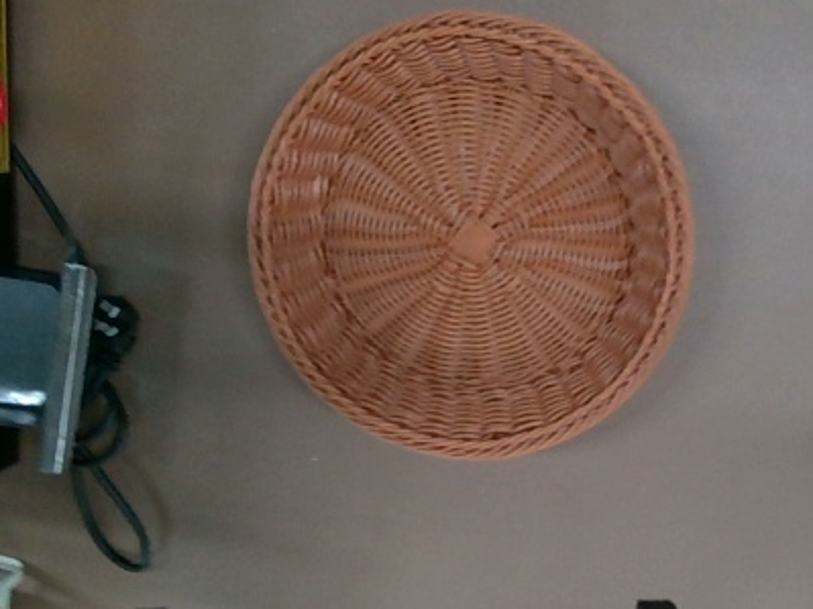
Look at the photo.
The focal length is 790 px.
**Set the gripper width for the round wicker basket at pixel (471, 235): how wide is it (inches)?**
11.5

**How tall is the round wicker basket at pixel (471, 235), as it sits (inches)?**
2.4

